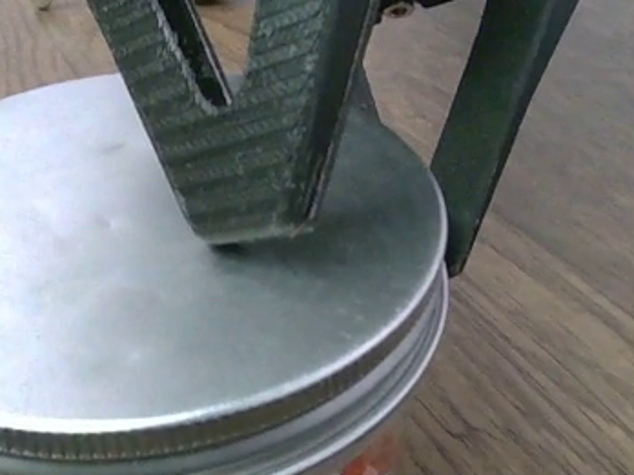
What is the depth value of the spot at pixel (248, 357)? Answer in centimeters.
approx. 7.1 centimeters
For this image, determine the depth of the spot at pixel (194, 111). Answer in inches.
approx. 3.3 inches
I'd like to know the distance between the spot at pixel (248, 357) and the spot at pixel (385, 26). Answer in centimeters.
approx. 31.2 centimeters
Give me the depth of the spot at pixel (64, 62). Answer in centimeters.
approx. 31.6 centimeters
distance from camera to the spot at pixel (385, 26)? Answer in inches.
approx. 14.1 inches
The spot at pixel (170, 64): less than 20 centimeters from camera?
yes
